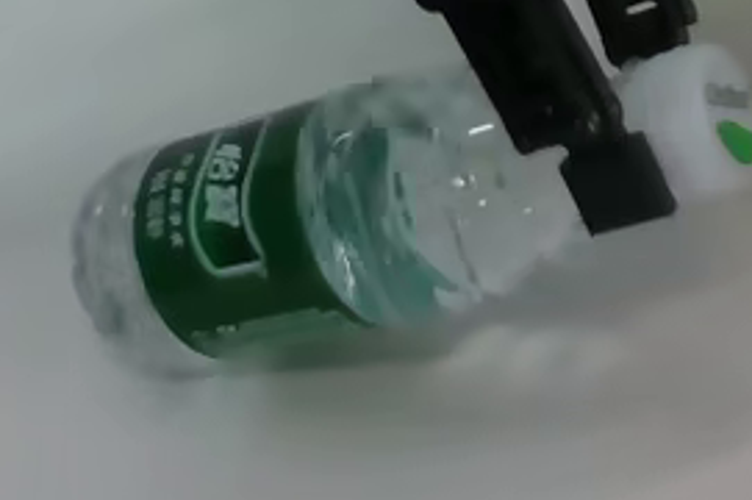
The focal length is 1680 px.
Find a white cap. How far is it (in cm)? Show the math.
Pixel: (695, 118)
Opposite edges: (670, 51), (718, 193)
Apparent size = √((718 - 670)² + (193 - 51)²) = 150 px
Physical size ≈ 3.2 cm
Depth = focal length · physical size / apparent size = 1680 · 3.2 / 150 = 35.8 cm
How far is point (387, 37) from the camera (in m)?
0.591
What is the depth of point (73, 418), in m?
0.457
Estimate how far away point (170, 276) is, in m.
0.427
